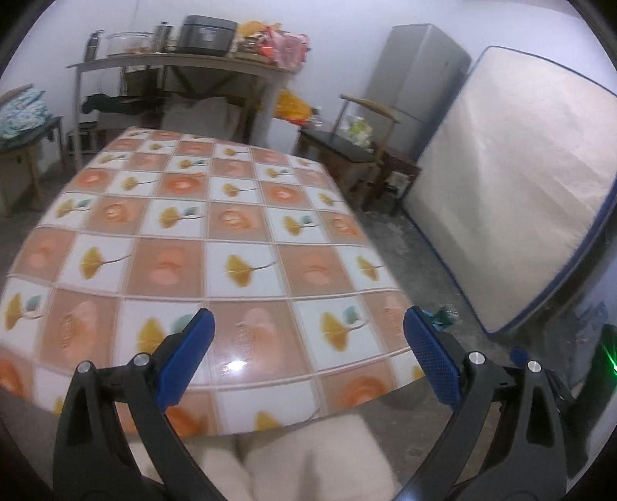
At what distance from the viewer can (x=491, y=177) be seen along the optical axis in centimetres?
114.8

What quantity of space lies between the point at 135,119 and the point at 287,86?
147.1cm

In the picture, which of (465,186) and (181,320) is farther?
(465,186)

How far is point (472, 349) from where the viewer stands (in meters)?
0.929

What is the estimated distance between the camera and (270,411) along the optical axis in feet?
0.561

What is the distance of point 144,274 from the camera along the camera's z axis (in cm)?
22.0

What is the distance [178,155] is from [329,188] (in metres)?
0.363

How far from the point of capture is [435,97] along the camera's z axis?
4.967 feet

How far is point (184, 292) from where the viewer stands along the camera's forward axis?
0.747ft

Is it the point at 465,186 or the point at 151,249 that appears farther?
the point at 465,186

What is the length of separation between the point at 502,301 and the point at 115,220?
1.606 metres

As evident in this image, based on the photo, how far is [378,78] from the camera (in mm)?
1738

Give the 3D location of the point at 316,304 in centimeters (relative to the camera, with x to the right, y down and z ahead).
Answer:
(0.7, 7.2, 28.0)

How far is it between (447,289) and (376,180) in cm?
83.7

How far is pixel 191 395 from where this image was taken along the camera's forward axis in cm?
15.3

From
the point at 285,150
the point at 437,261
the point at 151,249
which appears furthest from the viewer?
the point at 285,150

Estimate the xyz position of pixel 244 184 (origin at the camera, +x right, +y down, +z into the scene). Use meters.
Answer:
(-0.127, -0.117, 0.436)

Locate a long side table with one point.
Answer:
(174, 62)
